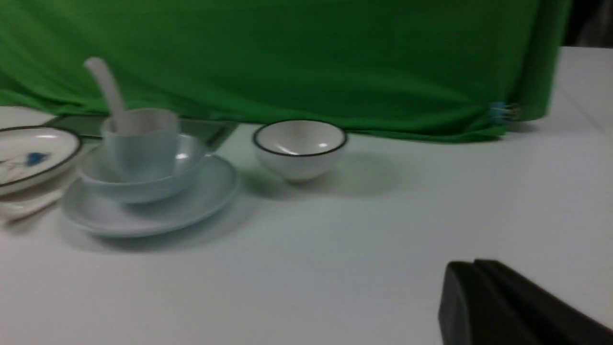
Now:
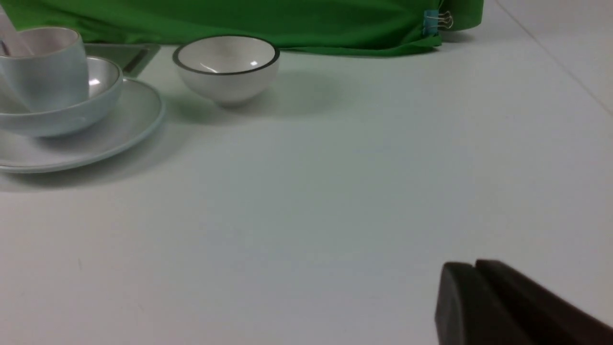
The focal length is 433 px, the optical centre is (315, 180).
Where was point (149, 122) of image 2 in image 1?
[224, 196]
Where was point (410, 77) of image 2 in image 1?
[474, 165]
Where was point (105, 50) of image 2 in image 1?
[191, 125]
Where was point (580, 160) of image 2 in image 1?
out of view
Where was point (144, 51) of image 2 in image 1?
[225, 127]
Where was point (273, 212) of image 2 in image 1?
[333, 294]
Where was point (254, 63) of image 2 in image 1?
[323, 145]
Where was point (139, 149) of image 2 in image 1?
[213, 220]
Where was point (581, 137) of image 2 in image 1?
out of view
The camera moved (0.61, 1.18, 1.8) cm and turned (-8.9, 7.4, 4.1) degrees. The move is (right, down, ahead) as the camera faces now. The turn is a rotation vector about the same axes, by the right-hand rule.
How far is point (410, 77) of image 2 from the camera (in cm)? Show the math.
In image 1: (474, 165)
Lens distortion: small
Without the rotation = (474, 165) rotated by (8.9, -7.4, -4.1) degrees = (412, 89)
Shift in y = 89 - 77 = 12 px
Pixels from centre = 89 - 180 = -91 px
Depth = (focal length · move down - pixels from centre · move ahead) / shift = (433 · 1.18 - (-91) · 1.8) / 12 = (510.94 - (-163.8)) / 12 = 674.74 / 12 = 56.2 cm
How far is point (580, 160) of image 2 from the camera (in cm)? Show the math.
In image 1: out of view, so can't triangulate
Estimated depth ≈ 41.7 cm
